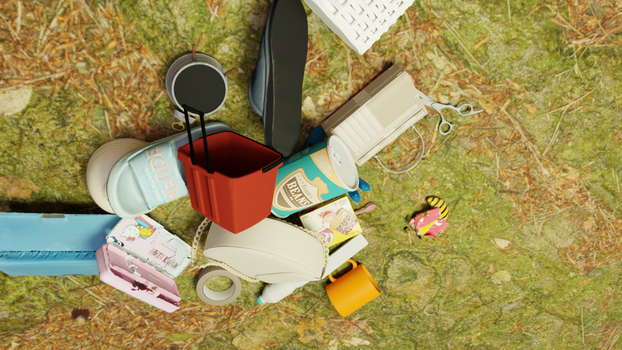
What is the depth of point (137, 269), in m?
0.77
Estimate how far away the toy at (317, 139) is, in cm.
85.0
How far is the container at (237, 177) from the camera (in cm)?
69.7
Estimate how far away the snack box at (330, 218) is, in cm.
90.1
